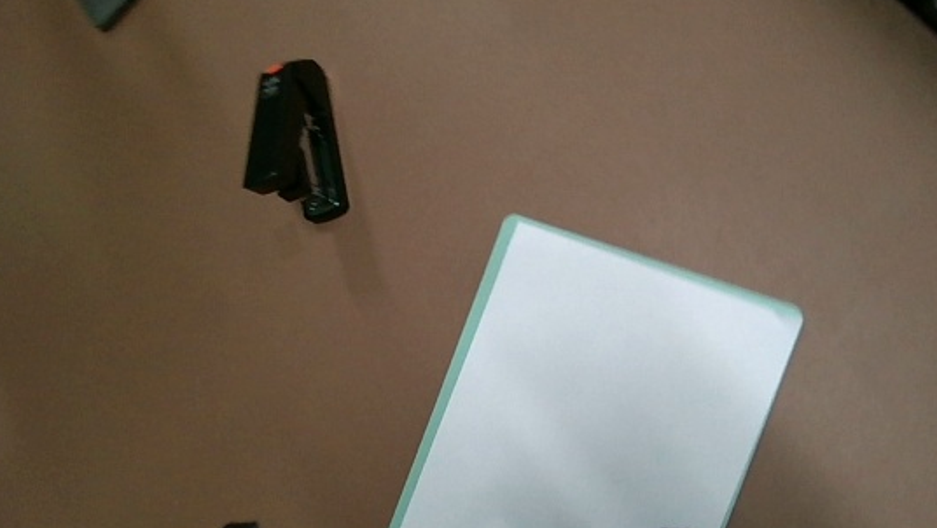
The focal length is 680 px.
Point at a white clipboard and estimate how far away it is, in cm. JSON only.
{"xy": [609, 390], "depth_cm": 47.3}
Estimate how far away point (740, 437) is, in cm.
44.1
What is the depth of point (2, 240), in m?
0.699
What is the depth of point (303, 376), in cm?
55.9
